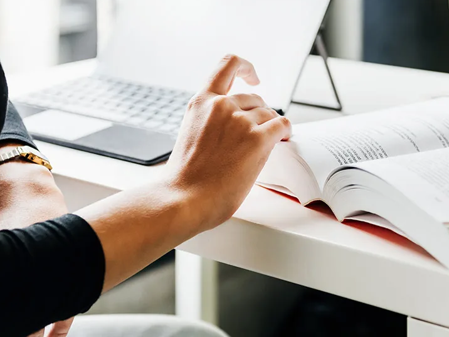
Please report the distance between the lens and the laptop stand located at (325, 59).
The distance between the lens and the laptop stand located at (325, 59) is 136 centimetres.

Please report the distance between the lens and the laptop keyboard located at (116, 102).
The distance between the lens and the laptop keyboard located at (116, 102) is 130 centimetres.

Please report the distance between the lens and the laptop located at (192, 44).
The distance between the lens and the laptop located at (192, 44) is 136 centimetres.

Please report the distance between the lens and the book page located at (407, 132).
The distance between the lens and the book page located at (407, 132) is 107 centimetres.

Please report the distance between the lens and the gold wristwatch located at (8, 157).
The distance between the lens and the gold wristwatch located at (8, 157) is 112 centimetres.

Please report the distance between the lens and the spot at (222, 26).
The distance between the lens and the spot at (222, 26) is 135 centimetres.

Looking at this photo, what's the depth of the spot at (382, 250)?
By my estimate, the spot at (382, 250) is 94 centimetres from the camera.

